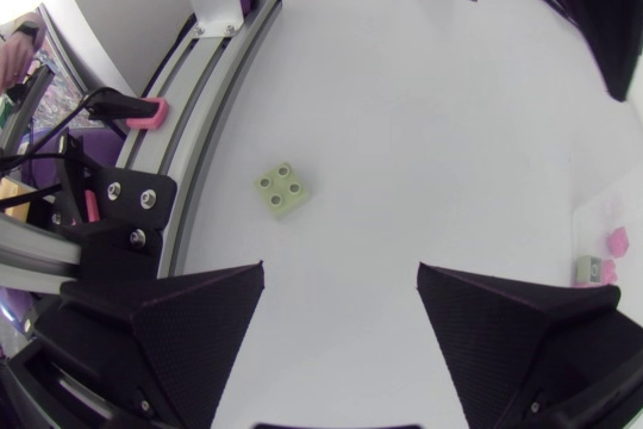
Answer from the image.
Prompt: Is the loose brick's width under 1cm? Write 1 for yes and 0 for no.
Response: 0

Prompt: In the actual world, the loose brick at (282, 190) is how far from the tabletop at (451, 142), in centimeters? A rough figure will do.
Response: Around 17cm

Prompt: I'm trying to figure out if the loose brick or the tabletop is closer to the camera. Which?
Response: The loose brick

